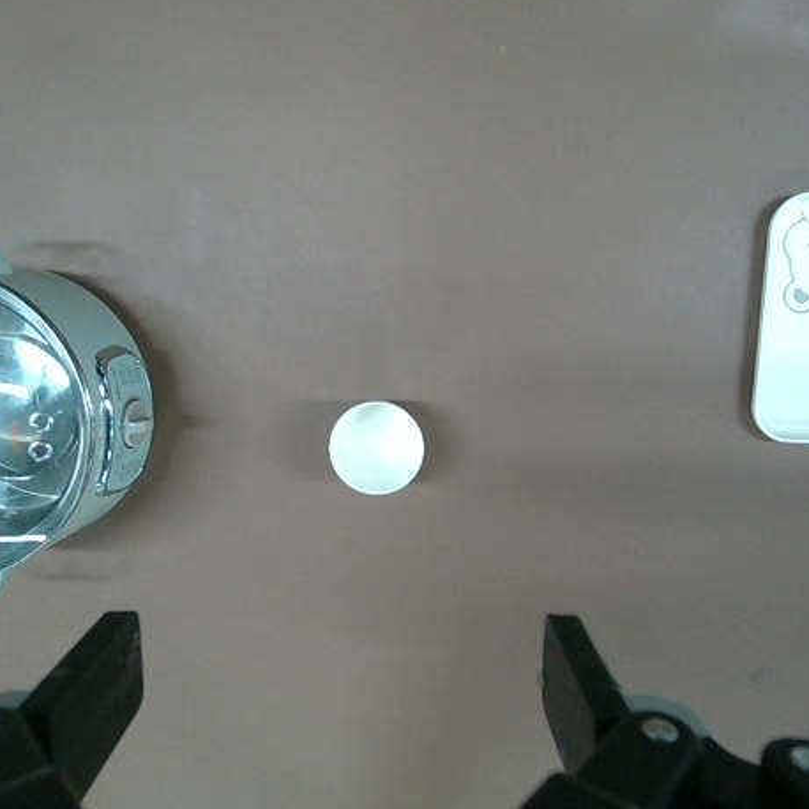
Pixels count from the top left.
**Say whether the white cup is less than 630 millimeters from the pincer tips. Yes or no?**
Yes

